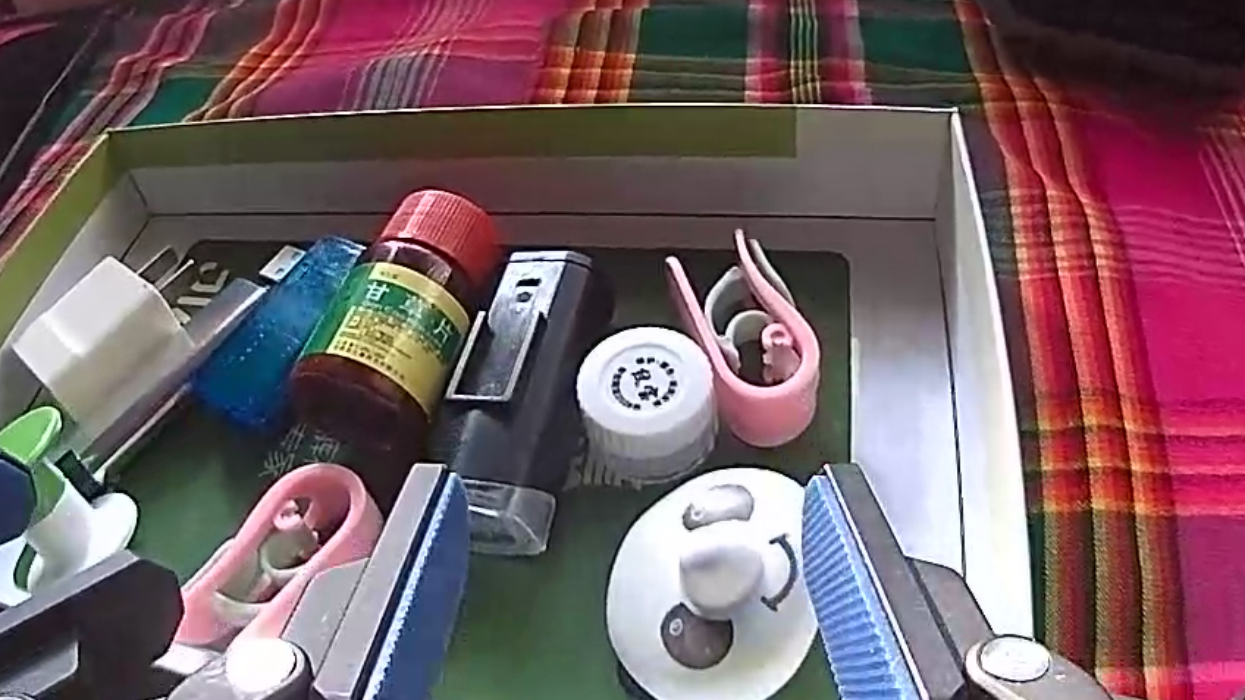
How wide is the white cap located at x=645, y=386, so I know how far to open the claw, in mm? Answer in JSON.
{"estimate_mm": 26}
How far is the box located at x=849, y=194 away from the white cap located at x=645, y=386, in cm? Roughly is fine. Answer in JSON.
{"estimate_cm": 8}
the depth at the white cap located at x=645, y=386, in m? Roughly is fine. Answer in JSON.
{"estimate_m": 0.17}
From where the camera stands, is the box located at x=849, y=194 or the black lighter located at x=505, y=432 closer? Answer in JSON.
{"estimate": "black lighter"}
